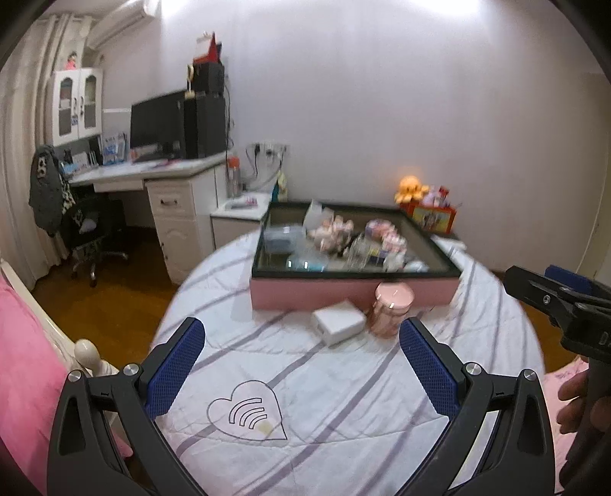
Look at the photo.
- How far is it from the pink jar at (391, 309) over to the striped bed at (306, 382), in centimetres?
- approximately 11.4 cm
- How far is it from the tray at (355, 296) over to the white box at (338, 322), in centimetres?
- approximately 4.7 cm
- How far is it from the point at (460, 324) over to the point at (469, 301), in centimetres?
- approximately 6.2 cm
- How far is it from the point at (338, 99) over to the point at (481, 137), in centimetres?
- approximately 100.0 cm
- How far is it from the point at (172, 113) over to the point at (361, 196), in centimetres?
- approximately 136.1 cm
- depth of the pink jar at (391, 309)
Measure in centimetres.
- approximately 22.8 cm
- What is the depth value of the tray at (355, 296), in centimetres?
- approximately 27.3 cm
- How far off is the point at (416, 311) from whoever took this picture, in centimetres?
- approximately 28.2 cm
